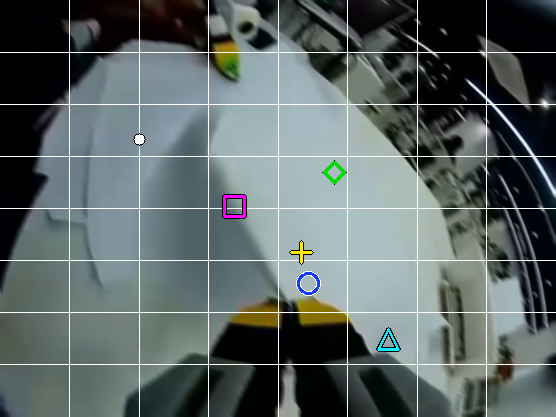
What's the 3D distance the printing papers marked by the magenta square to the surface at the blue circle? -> 0.110 metres.
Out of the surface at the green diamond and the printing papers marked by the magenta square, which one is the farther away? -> The surface at the green diamond.
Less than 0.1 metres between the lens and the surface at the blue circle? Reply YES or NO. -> NO.
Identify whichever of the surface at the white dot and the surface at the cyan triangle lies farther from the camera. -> The surface at the cyan triangle.
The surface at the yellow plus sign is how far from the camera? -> 0.240 metres.
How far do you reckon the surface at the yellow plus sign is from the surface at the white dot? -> 0.200 metres.
